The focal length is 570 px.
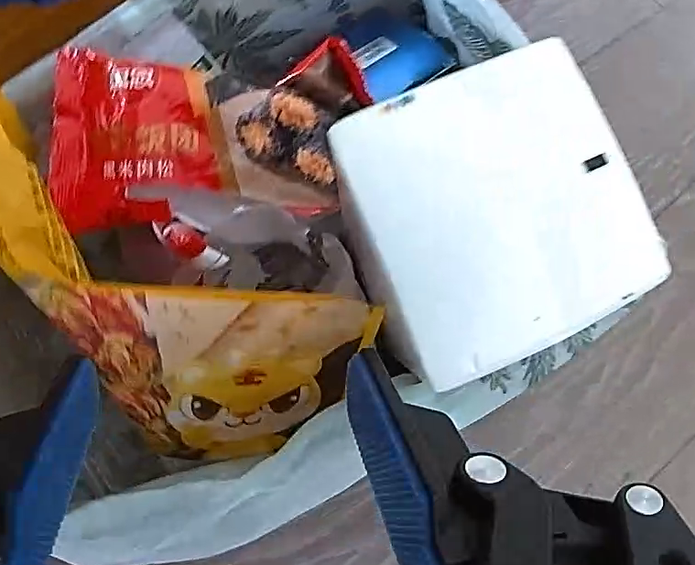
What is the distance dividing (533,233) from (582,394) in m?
0.272

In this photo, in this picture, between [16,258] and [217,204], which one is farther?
[217,204]

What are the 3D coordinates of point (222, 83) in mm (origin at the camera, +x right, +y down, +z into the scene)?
(-51, -84, 224)

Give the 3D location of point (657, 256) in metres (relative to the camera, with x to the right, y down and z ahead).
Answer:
(0.083, -0.004, 0.134)

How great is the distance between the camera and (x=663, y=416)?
35.3cm

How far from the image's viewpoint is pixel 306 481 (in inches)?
6.11

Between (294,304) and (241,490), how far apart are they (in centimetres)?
5.7

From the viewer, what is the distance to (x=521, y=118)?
13.8cm

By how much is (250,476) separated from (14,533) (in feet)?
0.319

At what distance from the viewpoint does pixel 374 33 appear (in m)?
0.270

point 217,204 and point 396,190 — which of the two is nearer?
point 396,190

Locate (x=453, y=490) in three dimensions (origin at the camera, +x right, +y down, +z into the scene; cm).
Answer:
(1.7, 3.2, 8.2)

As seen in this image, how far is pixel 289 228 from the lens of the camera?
23.4 centimetres

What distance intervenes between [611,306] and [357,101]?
0.143m

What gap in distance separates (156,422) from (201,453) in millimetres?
25

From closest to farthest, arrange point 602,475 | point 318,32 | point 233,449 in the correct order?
point 233,449 → point 318,32 → point 602,475

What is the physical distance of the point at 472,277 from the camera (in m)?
0.134

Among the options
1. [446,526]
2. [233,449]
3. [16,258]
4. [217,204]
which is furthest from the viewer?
[217,204]

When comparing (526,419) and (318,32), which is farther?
(526,419)

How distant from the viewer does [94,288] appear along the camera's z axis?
15.2 centimetres

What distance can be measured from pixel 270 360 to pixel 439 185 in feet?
0.258

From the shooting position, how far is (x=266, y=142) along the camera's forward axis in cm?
23.0

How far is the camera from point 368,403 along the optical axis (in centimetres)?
10.9
